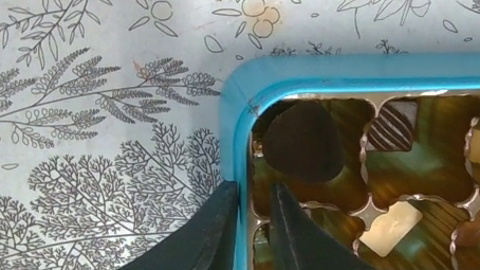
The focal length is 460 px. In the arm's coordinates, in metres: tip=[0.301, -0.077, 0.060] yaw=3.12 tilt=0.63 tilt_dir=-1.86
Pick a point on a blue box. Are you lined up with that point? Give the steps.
Blue box: at (269, 78)
Where the gripper would land, going straight down: (253, 188)
Error right in the picture ≈ 0.008 m
Error up in the picture ≈ 0.033 m
Picture right, in the arm's axes = (cos(yaw), sin(yaw)) = (cos(3.12), sin(3.12)) = (-1.000, 0.022)
Picture up, in the arm's axes = (-sin(yaw), cos(yaw)) = (-0.022, -1.000)
Move = error right × picture right + error up × picture up = 0.008 × (-1.000, 0.022) + 0.033 × (-0.022, -1.000) = (-0.009, -0.033) m
Goal = tip + move = (0.301, -0.077) + (-0.009, -0.033) = (0.292, -0.110) m
Distance to move = √((-0.009)² + (-0.033)²) = 0.034 m
Lined up (within 0.02 m)? 0.034 ≥ 0.02, so no
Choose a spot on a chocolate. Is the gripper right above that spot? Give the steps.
Chocolate: at (393, 126)
Where the gripper would land, going straight down: (253, 188)
Error right in the picture ≈ 0.064 m
Error up in the picture ≈ 0.010 m
Picture right, in the arm's axes = (cos(yaw), sin(yaw)) = (cos(3.12), sin(3.12)) = (-1.000, 0.022)
Picture up, in the arm's axes = (-sin(yaw), cos(yaw)) = (-0.022, -1.000)
Move = error right × picture right + error up × picture up = 0.064 × (-1.000, 0.022) + 0.010 × (-0.022, -1.000) = (-0.064, -0.009) m
Goal = tip + move = (0.301, -0.077) + (-0.064, -0.009) = (0.237, -0.086) m
Distance to move = √((-0.064)² + (-0.009)²) = 0.065 m
Lined up (within 0.02 m)? 0.065 ≥ 0.02, so no
